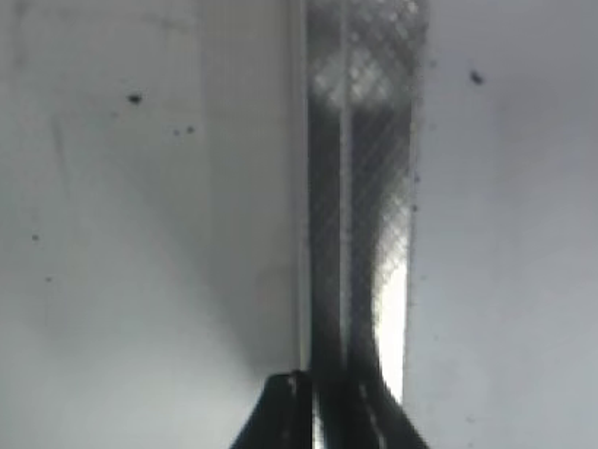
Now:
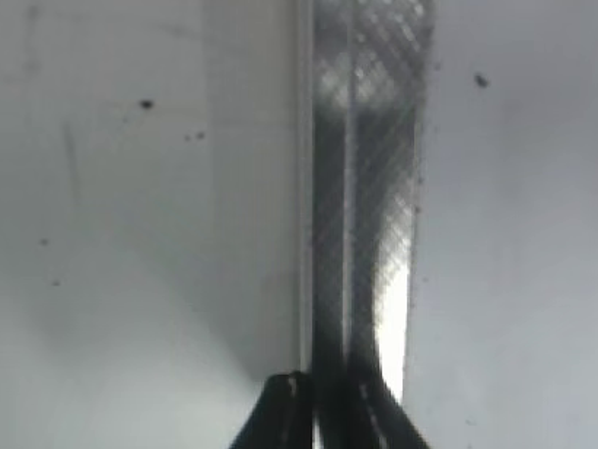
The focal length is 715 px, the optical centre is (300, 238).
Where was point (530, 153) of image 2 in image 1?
[529, 150]
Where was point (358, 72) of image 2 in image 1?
[352, 71]
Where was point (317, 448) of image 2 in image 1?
[317, 447]
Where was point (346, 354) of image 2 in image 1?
[345, 354]
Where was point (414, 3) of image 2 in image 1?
[408, 1]
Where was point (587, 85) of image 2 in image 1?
[586, 81]
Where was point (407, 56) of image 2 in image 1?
[401, 54]
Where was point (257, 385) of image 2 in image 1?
[258, 382]
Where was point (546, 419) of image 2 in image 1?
[548, 417]
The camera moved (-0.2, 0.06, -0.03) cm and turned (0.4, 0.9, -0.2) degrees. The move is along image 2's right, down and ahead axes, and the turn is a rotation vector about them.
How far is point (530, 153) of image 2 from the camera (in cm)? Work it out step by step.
Same point in image 1: (529, 150)
Lens distortion: small
Without the rotation = (529, 150) rotated by (-0.4, -0.9, 0.2) degrees = (517, 156)
Disparity in x = 517 - 530 = -13 px
Pixels from centre = 517 - 300 = 217 px
Depth = (focal length × move right - pixels from centre × move ahead) / disparity = (715 × (-0.2) - 217 × (-0.03)) / (-13) = (-143 - (-6.51)) / (-13) = -136.49 / (-13) = 10.5 cm
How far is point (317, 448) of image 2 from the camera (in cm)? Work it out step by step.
Same point in image 1: (317, 447)
Lens distortion: small
Without the rotation = (317, 447) rotated by (-0.4, -0.9, 0.2) degrees = (305, 452)
Disparity in x = 305 - 317 = -12 px
Pixels from centre = 305 - 300 = 5 px
Depth = (focal length × move right - pixels from centre × move ahead) / disparity = (715 × (-0.2) - 5 × (-0.03)) / (-12) = (-143 - (-0.15)) / (-12) = -142.85 / (-12) = 11.9 cm
